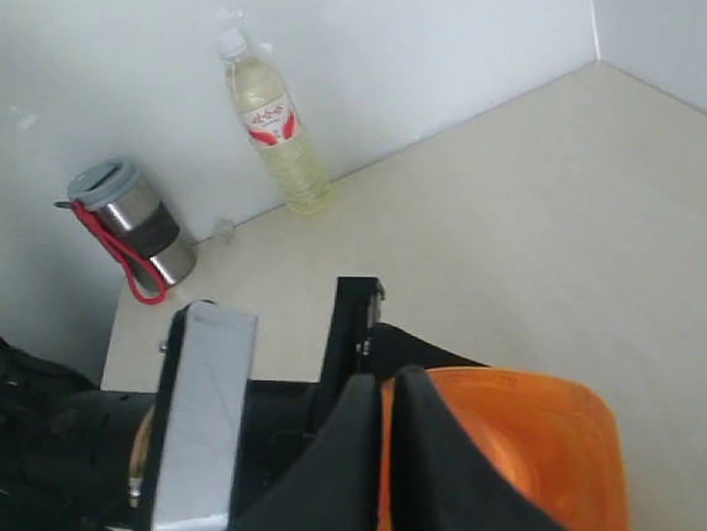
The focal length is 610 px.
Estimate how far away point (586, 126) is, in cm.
73.3
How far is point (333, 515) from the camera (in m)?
0.070
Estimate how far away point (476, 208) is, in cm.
67.3
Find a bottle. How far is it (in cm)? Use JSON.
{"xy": [256, 87], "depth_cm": 66.9}
